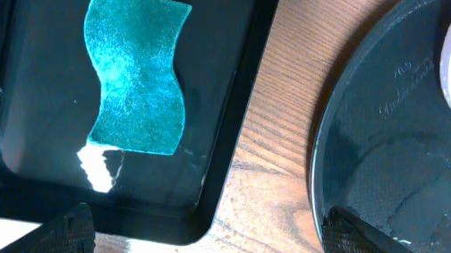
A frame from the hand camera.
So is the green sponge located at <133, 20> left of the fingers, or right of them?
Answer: Left, no doubt.
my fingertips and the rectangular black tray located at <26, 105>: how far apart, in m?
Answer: 0.194 m, roughly.
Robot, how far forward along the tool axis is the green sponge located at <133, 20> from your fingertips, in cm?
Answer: Close to 14.2 cm.
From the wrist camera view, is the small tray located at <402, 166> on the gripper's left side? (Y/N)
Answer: N
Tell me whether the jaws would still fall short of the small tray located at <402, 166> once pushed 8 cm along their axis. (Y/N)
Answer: Y
